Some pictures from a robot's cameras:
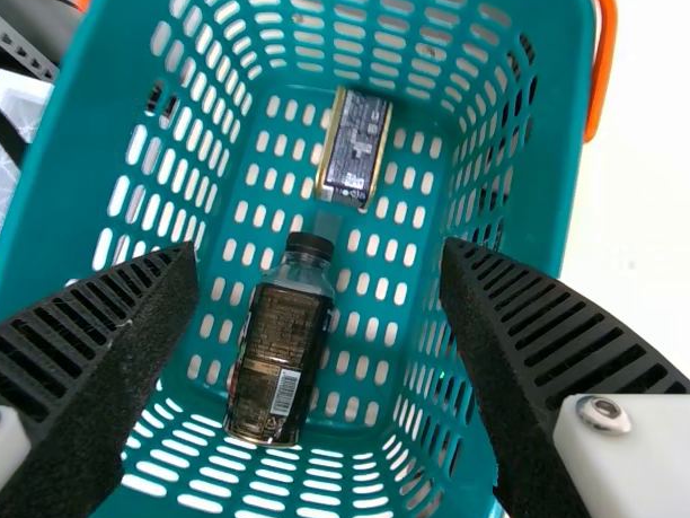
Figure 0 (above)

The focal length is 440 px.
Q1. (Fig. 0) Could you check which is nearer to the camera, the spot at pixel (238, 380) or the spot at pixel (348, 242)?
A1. spot at pixel (238, 380)

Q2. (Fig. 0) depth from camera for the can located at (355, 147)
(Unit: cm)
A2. 37.6

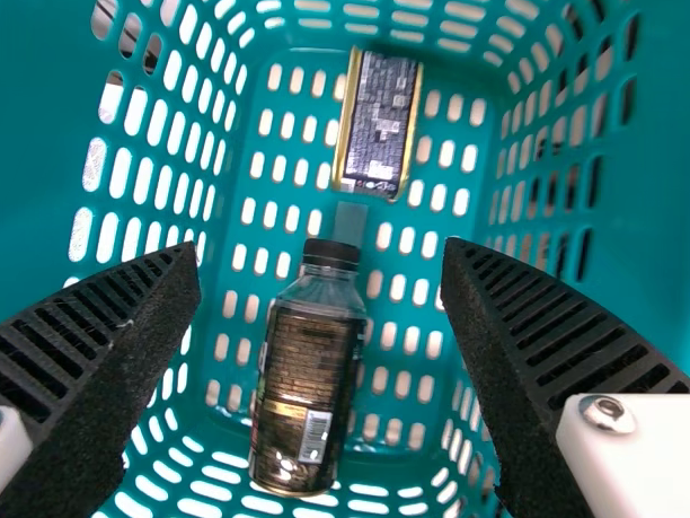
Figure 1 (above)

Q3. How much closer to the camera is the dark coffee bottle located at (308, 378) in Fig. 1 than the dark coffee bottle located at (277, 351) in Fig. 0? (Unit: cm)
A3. 5.5

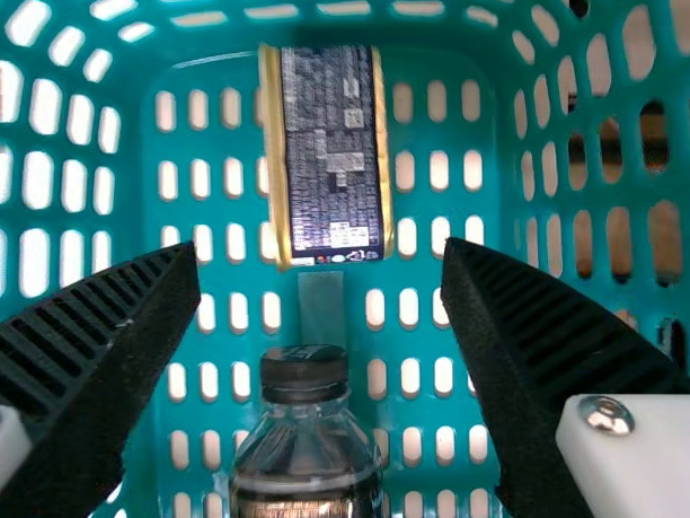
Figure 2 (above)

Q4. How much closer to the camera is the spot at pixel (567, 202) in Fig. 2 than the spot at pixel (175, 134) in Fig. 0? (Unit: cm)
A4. 14.4

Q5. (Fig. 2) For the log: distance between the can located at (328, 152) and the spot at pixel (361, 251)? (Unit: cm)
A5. 4.4

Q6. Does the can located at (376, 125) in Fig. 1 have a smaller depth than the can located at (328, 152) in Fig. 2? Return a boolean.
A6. false

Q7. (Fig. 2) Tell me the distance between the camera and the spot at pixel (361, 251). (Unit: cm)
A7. 18.8

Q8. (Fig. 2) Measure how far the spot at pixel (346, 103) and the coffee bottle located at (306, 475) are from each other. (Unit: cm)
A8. 15.3

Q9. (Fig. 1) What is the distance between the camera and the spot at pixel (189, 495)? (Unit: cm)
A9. 27.7

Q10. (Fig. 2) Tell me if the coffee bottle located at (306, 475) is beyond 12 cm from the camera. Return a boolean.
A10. true

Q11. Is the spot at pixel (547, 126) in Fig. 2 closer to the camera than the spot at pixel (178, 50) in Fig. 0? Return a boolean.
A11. true

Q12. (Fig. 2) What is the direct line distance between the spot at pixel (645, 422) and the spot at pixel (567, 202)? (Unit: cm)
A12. 12.9

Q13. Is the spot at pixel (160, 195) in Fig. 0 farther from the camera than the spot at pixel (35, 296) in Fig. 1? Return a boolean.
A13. true

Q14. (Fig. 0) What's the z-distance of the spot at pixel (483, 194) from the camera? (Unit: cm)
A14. 31.3

